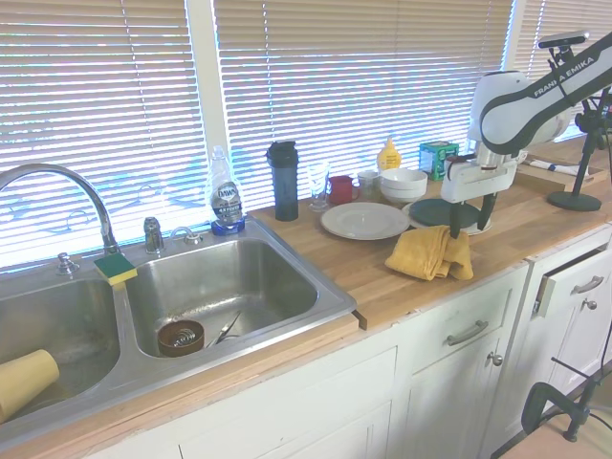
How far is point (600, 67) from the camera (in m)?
0.532
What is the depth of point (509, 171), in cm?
84.7
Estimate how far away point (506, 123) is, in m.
0.630
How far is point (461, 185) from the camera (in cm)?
78.8
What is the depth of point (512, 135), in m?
0.631
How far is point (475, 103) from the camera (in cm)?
75.6
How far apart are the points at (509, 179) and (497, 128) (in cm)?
26.2
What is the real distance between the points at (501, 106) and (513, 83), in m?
0.115
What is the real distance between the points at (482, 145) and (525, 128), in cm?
15.1
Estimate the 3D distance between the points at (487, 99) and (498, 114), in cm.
11.5
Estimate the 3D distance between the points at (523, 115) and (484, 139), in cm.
7.4
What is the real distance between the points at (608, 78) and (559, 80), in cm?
5.9
